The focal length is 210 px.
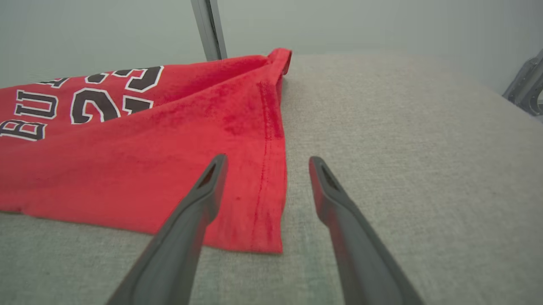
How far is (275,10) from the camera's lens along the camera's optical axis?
533 mm

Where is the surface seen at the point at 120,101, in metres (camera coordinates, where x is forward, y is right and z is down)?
(0.198, -0.144, -0.048)

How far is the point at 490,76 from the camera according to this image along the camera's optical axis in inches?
25.75

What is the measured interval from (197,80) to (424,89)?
25.6 cm

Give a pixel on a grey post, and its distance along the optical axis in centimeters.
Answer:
(208, 29), 56.4 centimeters

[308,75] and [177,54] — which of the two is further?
[177,54]

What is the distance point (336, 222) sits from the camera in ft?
0.25

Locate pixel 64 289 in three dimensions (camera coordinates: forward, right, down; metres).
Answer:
(0.108, -0.115, 0.079)

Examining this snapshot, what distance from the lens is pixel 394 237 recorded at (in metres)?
0.12

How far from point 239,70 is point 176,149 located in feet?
0.34

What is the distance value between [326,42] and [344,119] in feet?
1.60

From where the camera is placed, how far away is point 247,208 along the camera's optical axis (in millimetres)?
131

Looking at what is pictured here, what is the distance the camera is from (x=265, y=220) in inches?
4.91

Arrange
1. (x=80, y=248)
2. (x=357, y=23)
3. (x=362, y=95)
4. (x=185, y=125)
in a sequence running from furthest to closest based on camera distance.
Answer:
(x=357, y=23)
(x=362, y=95)
(x=185, y=125)
(x=80, y=248)

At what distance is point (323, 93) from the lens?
0.766 feet

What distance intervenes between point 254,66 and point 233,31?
1.406ft

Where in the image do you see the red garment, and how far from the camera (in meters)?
(140,169), 0.156 meters

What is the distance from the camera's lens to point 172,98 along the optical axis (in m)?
0.20

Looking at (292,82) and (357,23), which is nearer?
(292,82)
